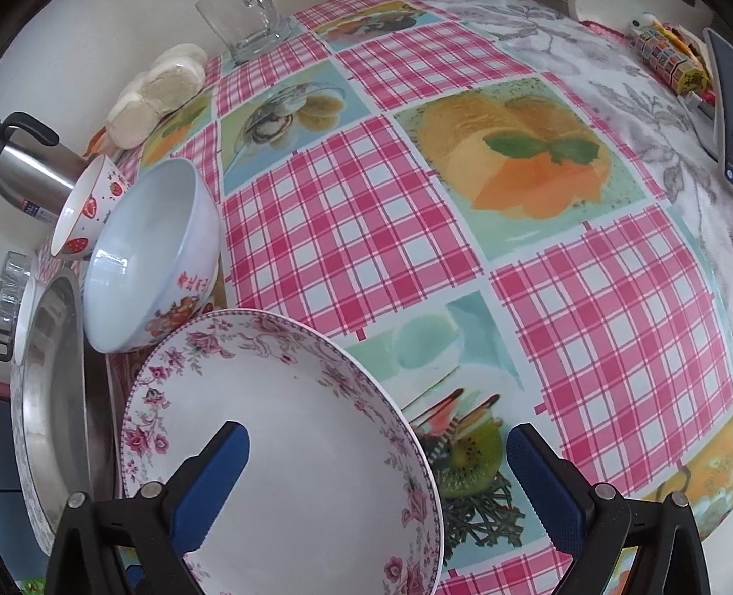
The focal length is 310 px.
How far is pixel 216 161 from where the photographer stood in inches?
8.43

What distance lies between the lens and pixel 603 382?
0.328 ft

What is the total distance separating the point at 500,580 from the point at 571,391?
9.2 centimetres

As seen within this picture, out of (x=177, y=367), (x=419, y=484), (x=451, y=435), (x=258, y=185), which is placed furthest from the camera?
(x=258, y=185)

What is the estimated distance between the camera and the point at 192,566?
0.109m

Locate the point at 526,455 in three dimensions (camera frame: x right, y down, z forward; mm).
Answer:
(53, 50, 82)

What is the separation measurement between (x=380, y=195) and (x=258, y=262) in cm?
7.6

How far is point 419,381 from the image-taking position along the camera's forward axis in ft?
0.409

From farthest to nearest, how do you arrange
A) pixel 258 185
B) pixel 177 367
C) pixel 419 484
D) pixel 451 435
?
pixel 258 185, pixel 177 367, pixel 451 435, pixel 419 484

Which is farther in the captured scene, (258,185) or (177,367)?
(258,185)

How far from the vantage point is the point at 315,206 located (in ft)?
0.549

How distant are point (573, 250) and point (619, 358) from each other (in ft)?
0.177

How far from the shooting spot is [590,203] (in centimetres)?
12.4

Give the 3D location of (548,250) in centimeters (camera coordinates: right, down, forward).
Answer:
(8.3, -2.4, 12.4)

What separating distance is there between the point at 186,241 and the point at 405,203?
0.342 feet

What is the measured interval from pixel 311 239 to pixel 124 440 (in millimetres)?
162

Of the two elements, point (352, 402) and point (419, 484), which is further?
point (352, 402)

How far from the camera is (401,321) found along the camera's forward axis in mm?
134

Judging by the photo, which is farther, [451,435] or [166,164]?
[166,164]

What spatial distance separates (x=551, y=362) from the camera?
11.0 centimetres

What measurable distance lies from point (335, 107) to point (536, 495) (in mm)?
245

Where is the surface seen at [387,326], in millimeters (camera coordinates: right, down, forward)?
(9, 13, 136)

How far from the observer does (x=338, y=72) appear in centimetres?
21.0
